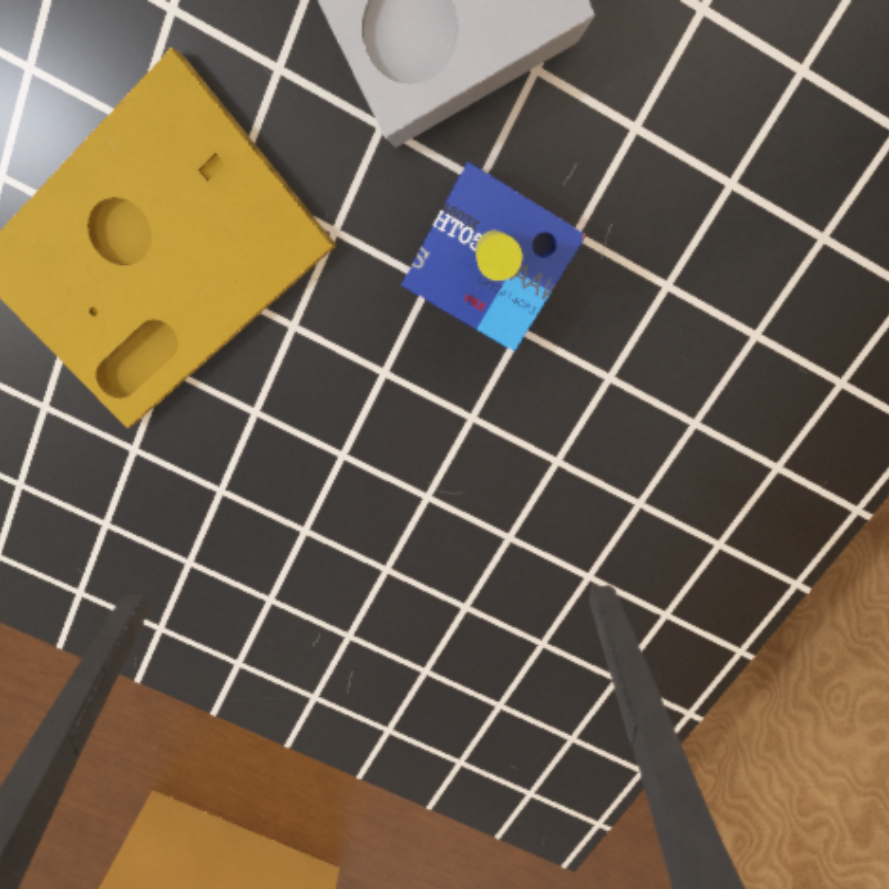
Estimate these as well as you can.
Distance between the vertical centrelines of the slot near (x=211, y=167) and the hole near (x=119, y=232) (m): 0.06 m
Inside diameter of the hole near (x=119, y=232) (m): 0.03 m
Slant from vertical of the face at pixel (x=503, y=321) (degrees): 90 deg
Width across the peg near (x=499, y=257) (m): 0.02 m
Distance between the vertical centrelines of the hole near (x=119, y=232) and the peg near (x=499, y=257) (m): 0.19 m
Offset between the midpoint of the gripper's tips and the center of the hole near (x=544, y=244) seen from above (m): 0.09 m
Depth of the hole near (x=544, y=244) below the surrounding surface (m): 0.02 m
